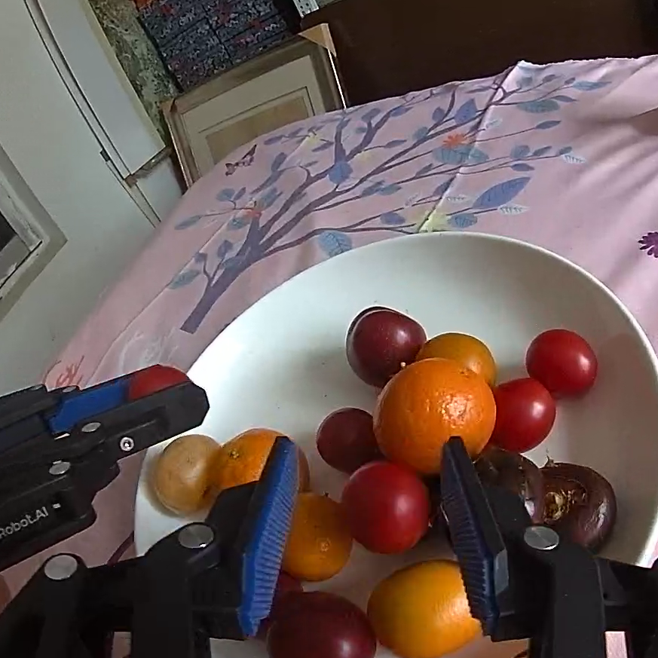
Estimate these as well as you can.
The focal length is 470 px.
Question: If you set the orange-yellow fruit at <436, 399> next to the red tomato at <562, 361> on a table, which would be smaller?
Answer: red tomato

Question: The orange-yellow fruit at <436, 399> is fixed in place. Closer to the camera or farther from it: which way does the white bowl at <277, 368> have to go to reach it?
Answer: closer

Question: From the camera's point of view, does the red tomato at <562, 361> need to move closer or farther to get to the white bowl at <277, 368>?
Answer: farther

